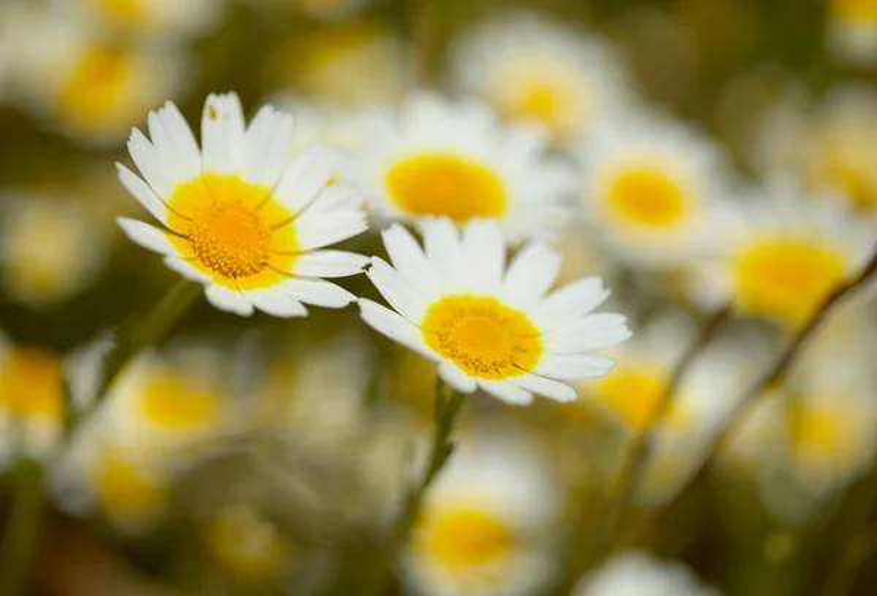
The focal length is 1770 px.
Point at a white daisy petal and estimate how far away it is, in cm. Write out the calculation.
Position in the image: (573, 365)
Opposite edges: (537, 365), (614, 363)
Size in the image = sqrt((614 - 537)**2 + (365 - 363)**2) = 77 px
Physical size ~ 1.1 cm
Distance = focal length * physical size / size in the image = 1770 * 1.1 / 77 = 25.3 cm
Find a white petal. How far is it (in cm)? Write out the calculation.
Position in the image: (588, 333)
Opposite edges: (544, 344), (626, 325)
Size in the image = sqrt((626 - 544)**2 + (344 - 325)**2) = 84 px
Physical size ~ 1.2 cm
Distance = focal length * physical size / size in the image = 1770 * 1.2 / 84 = 25.3 cm
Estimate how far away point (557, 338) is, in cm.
25.9
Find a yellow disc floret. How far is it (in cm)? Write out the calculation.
Position in the image: (234, 231)
Opposite edges: (174, 190), (288, 268)
Size in the image = sqrt((288 - 174)**2 + (268 - 190)**2) = 138 px
Physical size ~ 2.0 cm
Distance = focal length * physical size / size in the image = 1770 * 2.0 / 138 = 25.7 cm
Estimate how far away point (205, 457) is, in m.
0.34
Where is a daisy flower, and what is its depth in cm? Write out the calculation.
Position in the image: (491, 311)
Opposite edges: (371, 265), (611, 361)
Size in the image = sqrt((611 - 371)**2 + (361 - 265)**2) = 258 px
Physical size ~ 3.8 cm
Distance = focal length * physical size / size in the image = 1770 * 3.8 / 258 = 26.1 cm
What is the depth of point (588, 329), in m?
0.26
